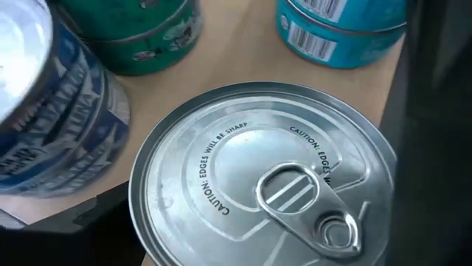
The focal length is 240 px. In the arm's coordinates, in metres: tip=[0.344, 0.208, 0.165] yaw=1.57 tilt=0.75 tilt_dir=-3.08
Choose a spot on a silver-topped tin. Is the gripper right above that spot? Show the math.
Silver-topped tin: at (251, 193)
Spot straight below the gripper: (260, 177)
Offset right in the picture ≈ -0.004 m
Offset up in the picture ≈ -0.012 m
Picture right, in the arm's axes = (cos(yaw), sin(yaw)) = (cos(1.57), sin(1.57)) = (0.001, 1.000)
Picture up, in the arm's axes = (-sin(yaw), cos(yaw)) = (-1.000, 0.001)
Move = offset right * picture right + offset up * picture up = -0.004 * (0.001, 1.000) + (-0.012) * (-1.000, 0.001) = (0.012, -0.004) m
Goal = tip + move = (0.344, 0.208) + (0.012, -0.004) = (0.356, 0.204) m
Distance to move = sqrt(0.012^2 + (-0.004)^2) = 0.013 m
Lined up (within 0.02 m)? 0.013 < 0.02, so yes
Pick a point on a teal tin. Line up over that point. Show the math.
Teal tin: at (339, 32)
Spot straight below the gripper: (260, 177)
Offset right in the picture ≈ 0.045 m
Offset up in the picture ≈ 0.075 m
Picture right, in the arm's axes = (cos(yaw), sin(yaw)) = (cos(1.57), sin(1.57)) = (0.001, 1.000)
Picture up, in the arm's axes = (-sin(yaw), cos(yaw)) = (-1.000, 0.001)
Move = offset right * picture right + offset up * picture up = 0.045 * (0.001, 1.000) + 0.075 * (-1.000, 0.001) = (-0.075, 0.045) m
Goal = tip + move = (0.344, 0.208) + (-0.075, 0.045) = (0.269, 0.253) m
Distance to move = sqrt((-0.075)^2 + 0.045^2) = 0.087 m
Lined up before the move (within 0.02 m)? 0.087 >= 0.02, so no
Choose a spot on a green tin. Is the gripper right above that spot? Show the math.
Green tin: at (140, 37)
Spot straight below the gripper: (260, 177)
Offset right in the picture ≈ -0.065 m
Offset up in the picture ≈ 0.079 m
Picture right, in the arm's axes = (cos(yaw), sin(yaw)) = (cos(1.57), sin(1.57)) = (0.001, 1.000)
Picture up, in the arm's axes = (-sin(yaw), cos(yaw)) = (-1.000, 0.001)
Move = offset right * picture right + offset up * picture up = -0.065 * (0.001, 1.000) + 0.079 * (-1.000, 0.001) = (-0.079, -0.065) m
Goal = tip + move = (0.344, 0.208) + (-0.079, -0.065) = (0.265, 0.143) m
Distance to move = sqrt((-0.079)^2 + (-0.065)^2) = 0.102 m
Lined up (within 0.02 m)? 0.102 >= 0.02, so no
